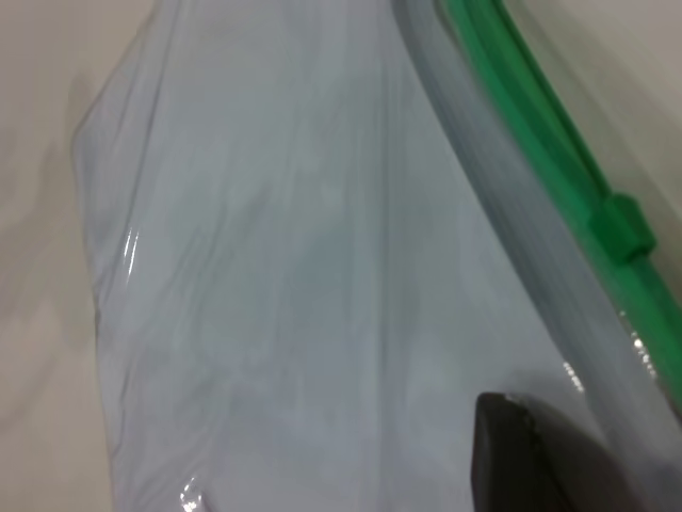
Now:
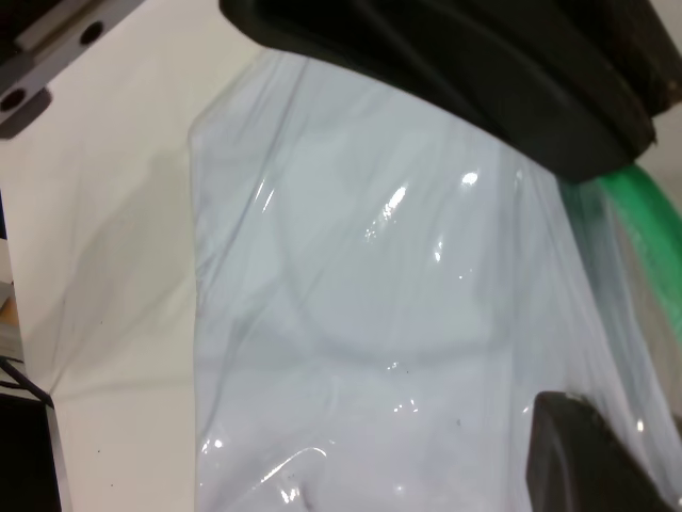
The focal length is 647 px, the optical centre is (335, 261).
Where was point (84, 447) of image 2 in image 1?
out of view
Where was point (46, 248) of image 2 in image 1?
out of view
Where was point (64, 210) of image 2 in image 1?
out of view
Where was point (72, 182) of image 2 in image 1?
out of view
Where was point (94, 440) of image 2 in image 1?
out of view
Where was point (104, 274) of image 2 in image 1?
out of view
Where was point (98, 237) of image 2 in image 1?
out of view
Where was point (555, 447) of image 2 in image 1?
on the gripper
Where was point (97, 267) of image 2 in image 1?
out of view
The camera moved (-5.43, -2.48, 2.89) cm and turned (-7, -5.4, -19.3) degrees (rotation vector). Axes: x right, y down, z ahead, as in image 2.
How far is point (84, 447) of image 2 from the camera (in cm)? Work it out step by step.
Match in image 1: out of view, so can't triangulate
Depth by eye: about 36.7 cm
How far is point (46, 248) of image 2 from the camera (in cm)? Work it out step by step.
Match in image 1: out of view, so can't triangulate
Depth by eye: about 50.7 cm
